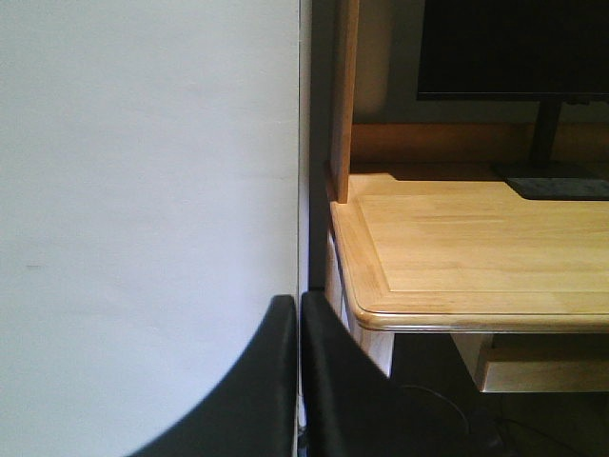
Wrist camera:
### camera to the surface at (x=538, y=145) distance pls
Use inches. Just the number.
34.5

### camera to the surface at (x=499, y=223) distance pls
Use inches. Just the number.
26.0

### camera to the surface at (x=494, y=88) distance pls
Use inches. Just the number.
29.5

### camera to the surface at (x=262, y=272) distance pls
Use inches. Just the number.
30.7

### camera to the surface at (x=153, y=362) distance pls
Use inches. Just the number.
36.5

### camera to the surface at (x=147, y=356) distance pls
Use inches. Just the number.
36.2

